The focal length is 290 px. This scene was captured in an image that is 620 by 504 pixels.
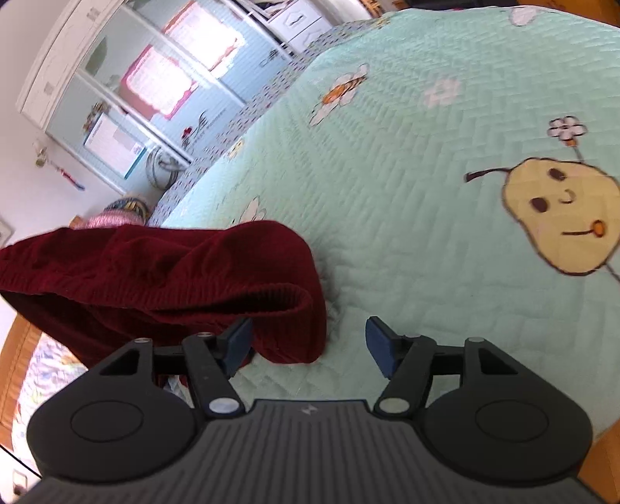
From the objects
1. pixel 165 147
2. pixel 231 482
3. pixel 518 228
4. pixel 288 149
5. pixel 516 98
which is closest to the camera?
pixel 231 482

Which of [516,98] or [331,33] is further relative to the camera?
[331,33]

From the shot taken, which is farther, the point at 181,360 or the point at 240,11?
the point at 240,11

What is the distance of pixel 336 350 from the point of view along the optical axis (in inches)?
6.77

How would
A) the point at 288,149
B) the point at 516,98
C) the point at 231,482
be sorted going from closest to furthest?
the point at 231,482 < the point at 516,98 < the point at 288,149

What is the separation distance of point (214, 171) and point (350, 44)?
1.772 feet

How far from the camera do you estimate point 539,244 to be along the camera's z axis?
113 millimetres

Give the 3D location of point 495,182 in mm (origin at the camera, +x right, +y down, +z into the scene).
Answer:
(116, -45, 152)

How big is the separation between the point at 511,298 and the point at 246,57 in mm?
2420

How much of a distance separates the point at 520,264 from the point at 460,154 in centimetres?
10.5

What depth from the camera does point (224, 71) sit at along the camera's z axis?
189.0 cm

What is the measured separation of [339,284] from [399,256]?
48 millimetres

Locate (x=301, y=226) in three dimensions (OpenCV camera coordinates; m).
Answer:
(-0.011, -0.026, 0.282)

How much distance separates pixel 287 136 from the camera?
0.496 metres

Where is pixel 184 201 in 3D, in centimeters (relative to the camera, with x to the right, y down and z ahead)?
(-43.9, -18.0, 91.5)

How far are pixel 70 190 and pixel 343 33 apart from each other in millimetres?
2354

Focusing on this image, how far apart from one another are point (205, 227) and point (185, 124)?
2.056 meters

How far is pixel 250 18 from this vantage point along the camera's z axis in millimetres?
1641

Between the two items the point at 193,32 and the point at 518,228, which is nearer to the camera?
the point at 518,228

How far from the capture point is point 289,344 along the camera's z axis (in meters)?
0.159

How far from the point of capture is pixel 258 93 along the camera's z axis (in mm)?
1280

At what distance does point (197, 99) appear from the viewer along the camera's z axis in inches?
78.07

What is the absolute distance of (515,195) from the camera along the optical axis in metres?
0.136
